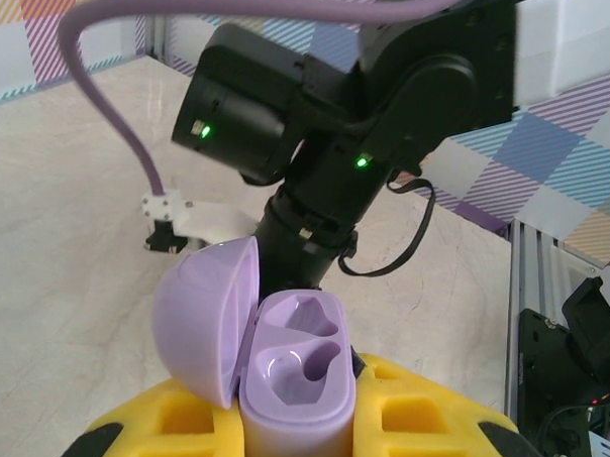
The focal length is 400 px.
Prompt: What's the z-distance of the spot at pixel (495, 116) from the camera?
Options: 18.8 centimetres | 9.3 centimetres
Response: 18.8 centimetres

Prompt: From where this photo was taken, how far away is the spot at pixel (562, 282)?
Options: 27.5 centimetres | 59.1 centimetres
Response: 59.1 centimetres

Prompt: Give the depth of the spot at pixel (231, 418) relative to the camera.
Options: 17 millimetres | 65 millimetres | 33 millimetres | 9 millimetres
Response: 65 millimetres

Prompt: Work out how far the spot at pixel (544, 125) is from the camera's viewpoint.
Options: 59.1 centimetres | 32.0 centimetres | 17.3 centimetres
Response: 59.1 centimetres

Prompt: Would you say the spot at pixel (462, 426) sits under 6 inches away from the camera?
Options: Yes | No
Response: Yes

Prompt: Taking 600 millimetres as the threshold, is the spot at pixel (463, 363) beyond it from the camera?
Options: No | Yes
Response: No

